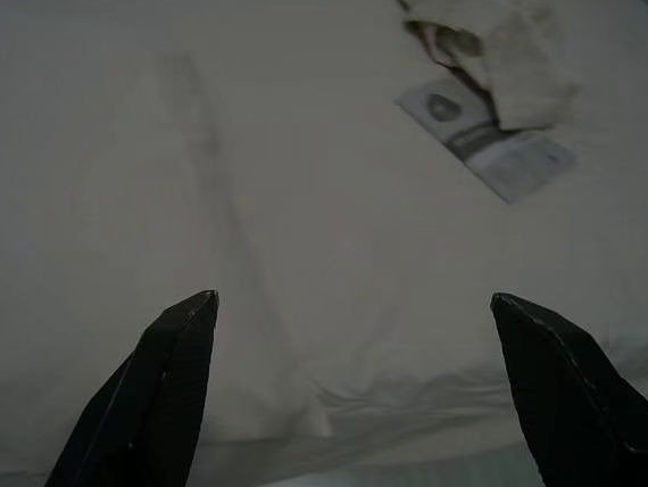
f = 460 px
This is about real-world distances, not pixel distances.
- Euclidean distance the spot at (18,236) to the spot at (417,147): 42 cm.
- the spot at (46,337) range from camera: 23 cm.
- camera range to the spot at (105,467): 6 cm.
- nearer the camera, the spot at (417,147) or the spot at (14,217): The spot at (14,217).
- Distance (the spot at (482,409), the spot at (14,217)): 40 cm.
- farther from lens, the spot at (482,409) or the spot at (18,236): The spot at (482,409).
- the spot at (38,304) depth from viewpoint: 23 cm.
